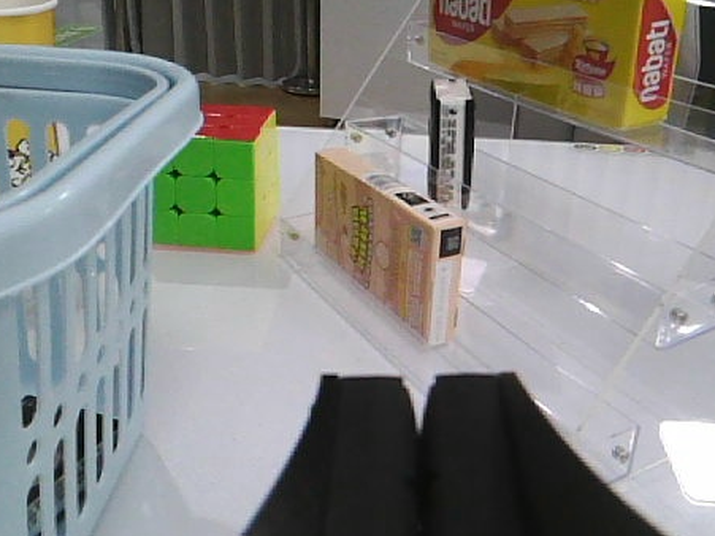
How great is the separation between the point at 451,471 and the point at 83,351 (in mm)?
233

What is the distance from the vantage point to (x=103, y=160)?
244mm

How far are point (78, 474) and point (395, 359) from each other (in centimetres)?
21.2

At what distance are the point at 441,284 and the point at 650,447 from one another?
0.146 metres

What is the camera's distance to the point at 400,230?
48.3 cm

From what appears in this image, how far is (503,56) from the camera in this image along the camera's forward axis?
0.498 m

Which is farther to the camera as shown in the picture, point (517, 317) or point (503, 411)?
point (517, 317)

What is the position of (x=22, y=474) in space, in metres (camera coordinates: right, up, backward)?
(-0.104, -0.064, -0.258)

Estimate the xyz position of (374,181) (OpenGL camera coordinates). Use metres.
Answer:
(0.011, 0.057, -0.511)

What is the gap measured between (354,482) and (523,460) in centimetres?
1.9

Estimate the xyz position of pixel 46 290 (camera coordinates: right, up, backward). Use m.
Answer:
(-0.094, -0.007, -0.245)

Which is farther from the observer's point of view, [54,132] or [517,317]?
[517,317]

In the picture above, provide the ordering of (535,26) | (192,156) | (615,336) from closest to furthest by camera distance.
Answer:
(535,26)
(615,336)
(192,156)

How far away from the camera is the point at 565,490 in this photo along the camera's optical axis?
83 mm

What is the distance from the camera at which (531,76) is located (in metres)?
0.479

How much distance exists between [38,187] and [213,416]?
0.763 feet

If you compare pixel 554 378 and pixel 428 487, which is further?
pixel 554 378

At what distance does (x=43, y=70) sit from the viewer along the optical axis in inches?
14.48

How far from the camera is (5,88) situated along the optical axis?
1.220ft

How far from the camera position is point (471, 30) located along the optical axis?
1.701 ft

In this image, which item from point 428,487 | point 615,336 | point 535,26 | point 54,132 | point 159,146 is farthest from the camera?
point 615,336

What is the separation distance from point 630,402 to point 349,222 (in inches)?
8.50

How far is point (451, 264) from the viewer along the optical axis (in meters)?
0.467
